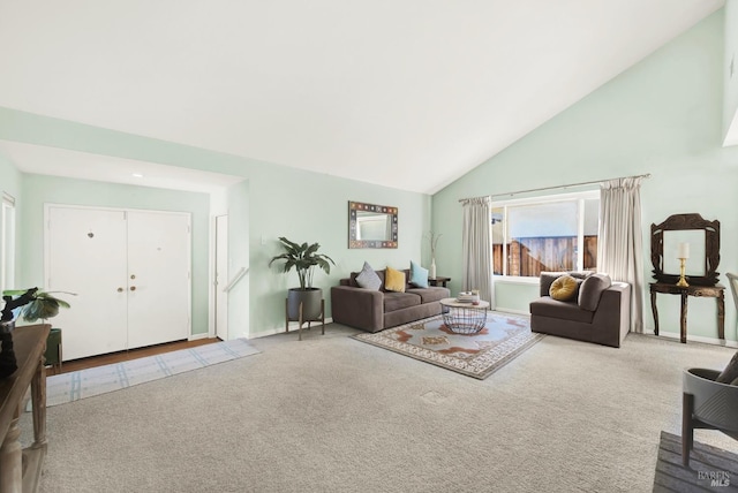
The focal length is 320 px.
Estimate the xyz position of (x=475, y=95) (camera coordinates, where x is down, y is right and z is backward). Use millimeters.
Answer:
(-2006, 1411, -4227)

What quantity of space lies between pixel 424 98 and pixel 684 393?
3.69 meters

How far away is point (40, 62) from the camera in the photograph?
243cm

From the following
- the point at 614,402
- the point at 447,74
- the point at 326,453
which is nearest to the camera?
the point at 326,453

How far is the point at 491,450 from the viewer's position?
1.95 meters

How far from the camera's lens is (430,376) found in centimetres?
304

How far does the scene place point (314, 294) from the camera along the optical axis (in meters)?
4.37

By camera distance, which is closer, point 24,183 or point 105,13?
point 105,13

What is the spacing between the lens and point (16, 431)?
1297mm

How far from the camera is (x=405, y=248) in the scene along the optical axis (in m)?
6.62

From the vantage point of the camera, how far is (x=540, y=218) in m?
5.78

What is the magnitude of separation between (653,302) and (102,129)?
695cm

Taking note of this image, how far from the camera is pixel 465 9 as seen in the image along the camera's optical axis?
3.02 metres

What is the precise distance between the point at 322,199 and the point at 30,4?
3.49 metres

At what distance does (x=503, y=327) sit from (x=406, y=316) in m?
1.44

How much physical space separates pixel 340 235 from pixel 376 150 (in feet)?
4.94

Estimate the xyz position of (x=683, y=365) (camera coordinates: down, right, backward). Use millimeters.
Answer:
(1235, 3252, -3307)

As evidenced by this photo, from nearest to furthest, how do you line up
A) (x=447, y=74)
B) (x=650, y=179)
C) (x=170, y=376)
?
1. (x=170, y=376)
2. (x=447, y=74)
3. (x=650, y=179)

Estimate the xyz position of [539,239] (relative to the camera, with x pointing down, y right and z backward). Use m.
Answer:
(-0.14, 3.08, -5.79)

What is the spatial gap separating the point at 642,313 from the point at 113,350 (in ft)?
24.4

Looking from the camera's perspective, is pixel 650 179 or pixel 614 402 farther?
pixel 650 179

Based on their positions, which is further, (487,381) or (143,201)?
(143,201)

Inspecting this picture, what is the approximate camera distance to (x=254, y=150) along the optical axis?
4.15m
